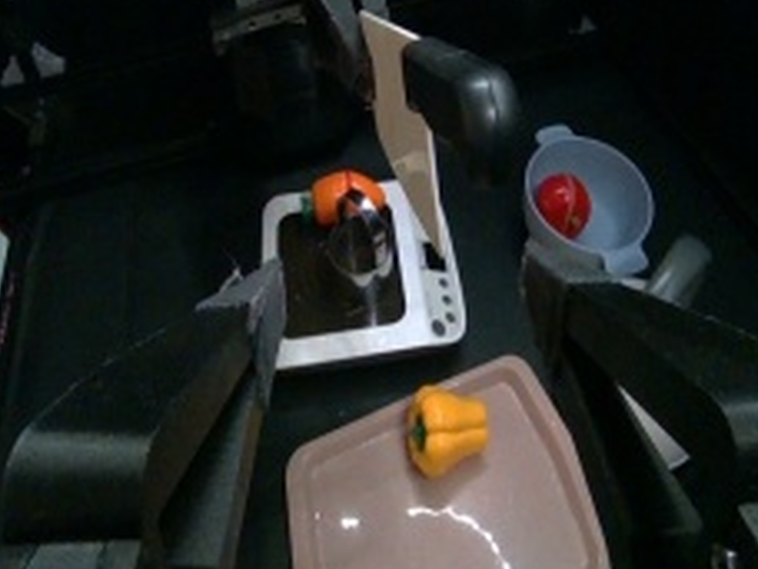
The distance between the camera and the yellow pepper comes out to 39 cm.
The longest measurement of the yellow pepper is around 6 cm.
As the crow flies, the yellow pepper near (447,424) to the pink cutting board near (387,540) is 8 cm.
